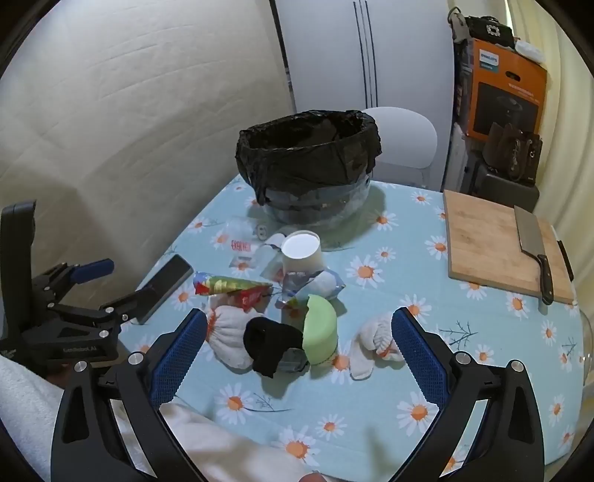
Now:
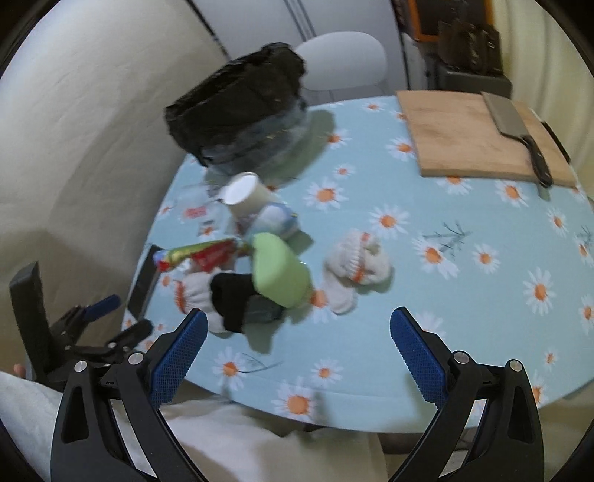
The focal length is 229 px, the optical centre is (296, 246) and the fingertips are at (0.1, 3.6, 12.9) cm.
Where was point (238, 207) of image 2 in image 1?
[295, 262]
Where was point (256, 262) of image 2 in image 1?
[305, 320]
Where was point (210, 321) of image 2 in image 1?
[233, 355]
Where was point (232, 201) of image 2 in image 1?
[292, 255]
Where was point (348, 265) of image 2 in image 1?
[378, 342]
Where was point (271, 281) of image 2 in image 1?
[315, 341]
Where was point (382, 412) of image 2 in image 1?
[373, 469]
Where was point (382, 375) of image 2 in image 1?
[381, 438]
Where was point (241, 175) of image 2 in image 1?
[300, 230]
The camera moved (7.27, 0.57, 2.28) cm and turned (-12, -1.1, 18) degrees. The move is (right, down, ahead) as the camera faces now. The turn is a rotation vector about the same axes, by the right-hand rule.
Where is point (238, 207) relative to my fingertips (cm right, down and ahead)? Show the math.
Match in image 1: (295, 262)
Lens distortion: small
Corrected for the turn = (295, 262) rotated by (12, 1.1, -18) degrees = (297, 213)
Disparity in x = 297 − 238 = 59 px
Pixels from centre = 297 − 296 = 1 px
Depth = (focal length × move right − pixels from centre × move ahead) / disparity = (229 × 7.27 − 1 × 2.28) / 59 = (1664.83 − 2.28) / 59 = 1662.55 / 59 = 28.2 cm
Right of the camera = (x − centre x) × depth / focal length = (238 − 296) × 28.2 / 229 = -7.1 cm
Down from the camera = (y − centre y) × depth / focal length = (207 − 246) × 28.2 / 229 = -4.8 cm
From the fingertips = (right, down, depth) − fingertips = (-7.1, -4.8, 28.2) − (0.1, 3.6, 12.9) = (-7.2, -8.4, 15.3) cm
Would closing now pinch that exact spot? no
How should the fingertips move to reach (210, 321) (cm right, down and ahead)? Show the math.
Match in image 1: (233, 355)
Lens distortion: too large to triangulate
Estimated depth ≈ 27.3 cm
Right of the camera ≈ -11.2 cm
Down from the camera ≈ 9.8 cm
From the fingertips = (right, down, depth) − fingertips = (-11.2, 9.8, 27.3) − (0.1, 3.6, 12.9) = (-11.3, 6.2, 14.4) cm
Would closing now pinch that exact spot? no
